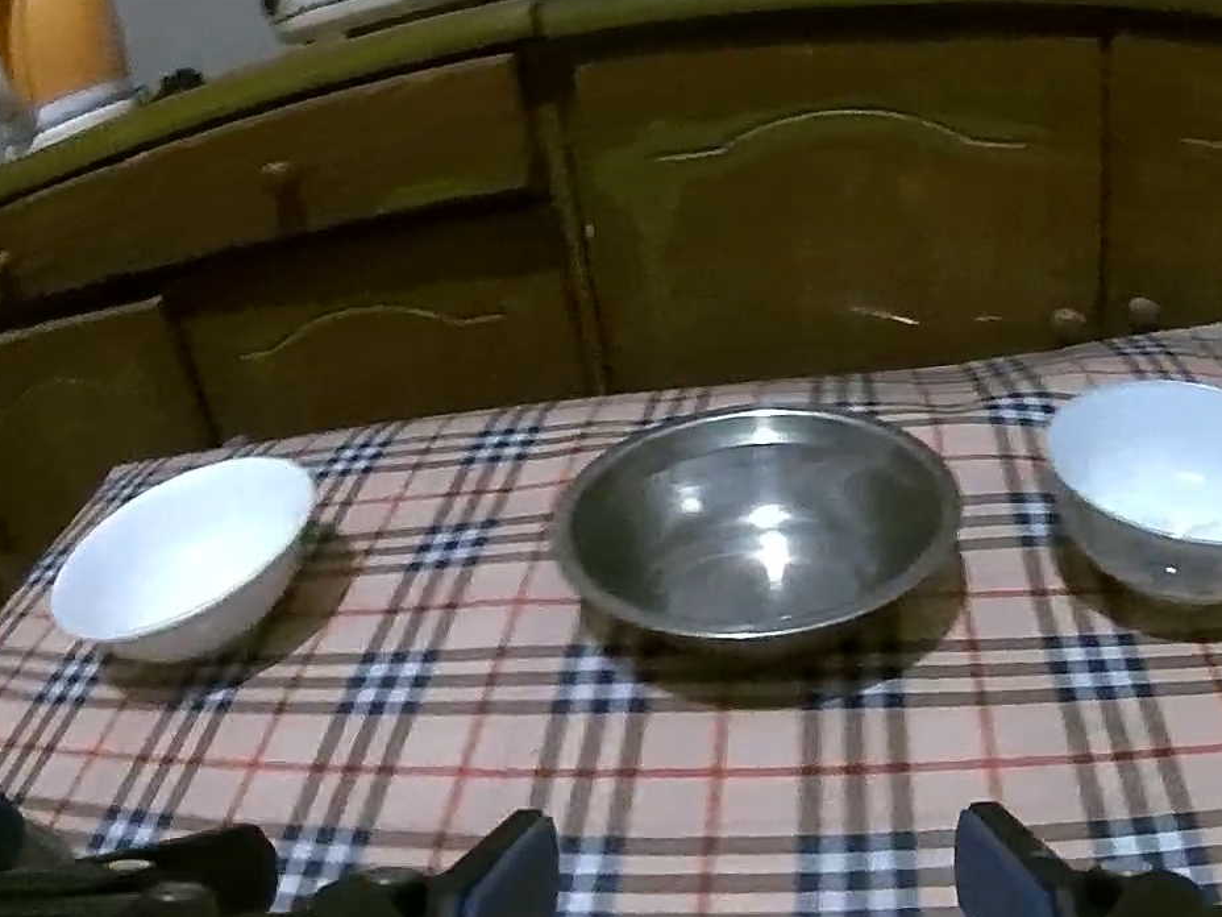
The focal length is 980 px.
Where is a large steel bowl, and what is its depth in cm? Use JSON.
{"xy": [752, 532], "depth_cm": 45.8}
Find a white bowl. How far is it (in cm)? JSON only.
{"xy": [1192, 492], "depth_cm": 42.5}
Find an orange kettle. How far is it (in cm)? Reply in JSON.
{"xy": [42, 28], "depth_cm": 66.4}
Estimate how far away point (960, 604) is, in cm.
42.2
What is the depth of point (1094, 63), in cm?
56.6
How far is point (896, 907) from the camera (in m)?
0.304
